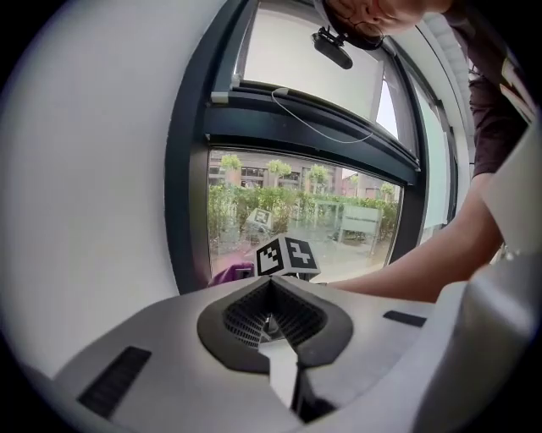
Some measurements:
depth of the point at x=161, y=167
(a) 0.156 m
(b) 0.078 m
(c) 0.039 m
(a) 0.156 m
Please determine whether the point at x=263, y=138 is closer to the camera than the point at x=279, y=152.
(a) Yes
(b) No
(a) Yes
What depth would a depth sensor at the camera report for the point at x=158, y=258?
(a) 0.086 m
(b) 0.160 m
(b) 0.160 m
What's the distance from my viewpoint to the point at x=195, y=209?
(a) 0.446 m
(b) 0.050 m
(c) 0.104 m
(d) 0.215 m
(d) 0.215 m
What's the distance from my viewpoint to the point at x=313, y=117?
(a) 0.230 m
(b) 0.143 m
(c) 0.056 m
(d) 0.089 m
(a) 0.230 m
